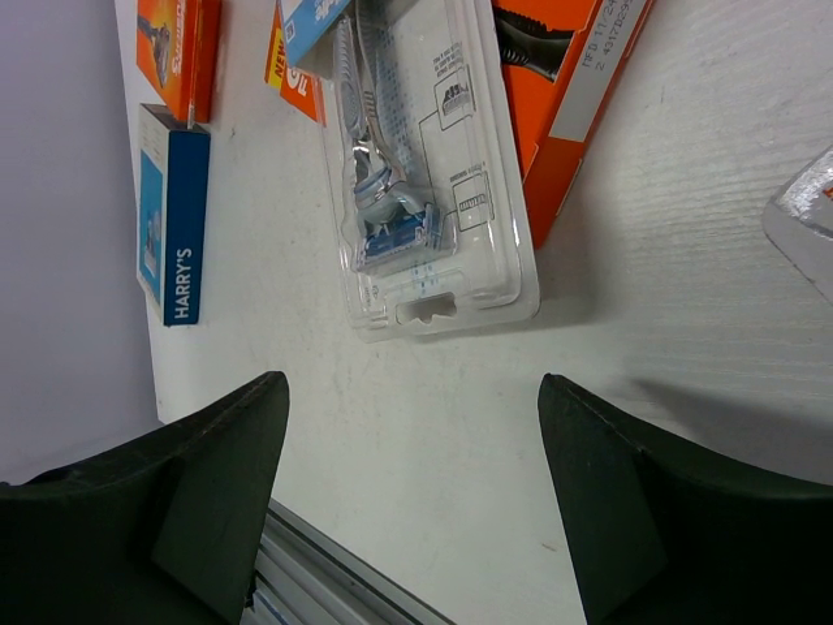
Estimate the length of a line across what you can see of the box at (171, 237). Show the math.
True size ≈ 19.2 cm
Endpoints: (170, 324), (174, 120)
Size in pixels = sqrt((174 - 170)^2 + (324 - 120)^2) = 204 px
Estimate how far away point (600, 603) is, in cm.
9.8
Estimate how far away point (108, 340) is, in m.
0.724
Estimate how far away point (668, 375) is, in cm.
14.4
